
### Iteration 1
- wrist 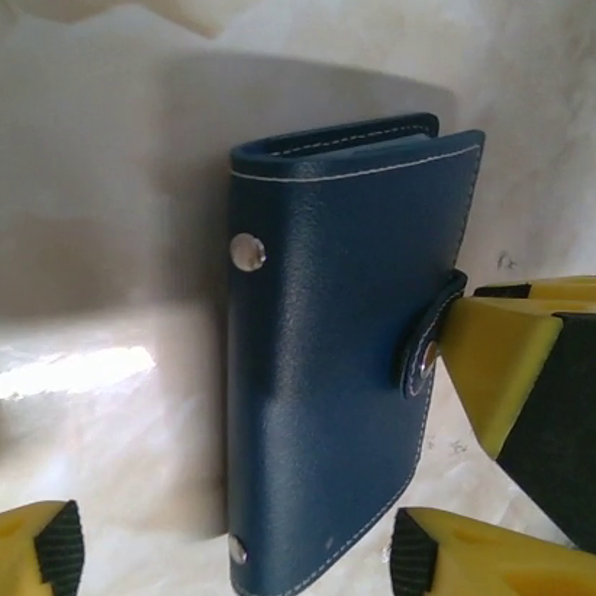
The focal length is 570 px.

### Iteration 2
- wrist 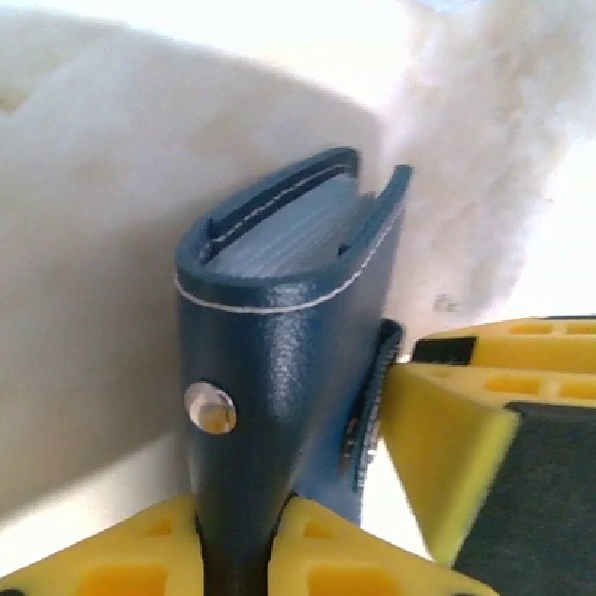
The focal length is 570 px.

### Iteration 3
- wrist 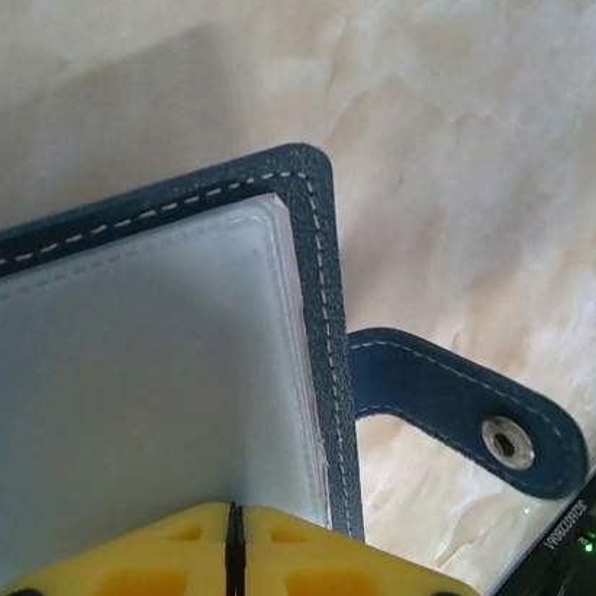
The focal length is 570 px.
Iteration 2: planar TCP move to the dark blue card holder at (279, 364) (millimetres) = right 5 / up 39
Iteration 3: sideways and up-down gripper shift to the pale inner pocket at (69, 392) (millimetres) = left 22 / up 31
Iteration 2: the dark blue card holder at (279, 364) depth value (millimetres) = 66
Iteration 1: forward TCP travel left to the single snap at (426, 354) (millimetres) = 56
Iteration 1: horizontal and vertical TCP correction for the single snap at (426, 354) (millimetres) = right 48 / up 2
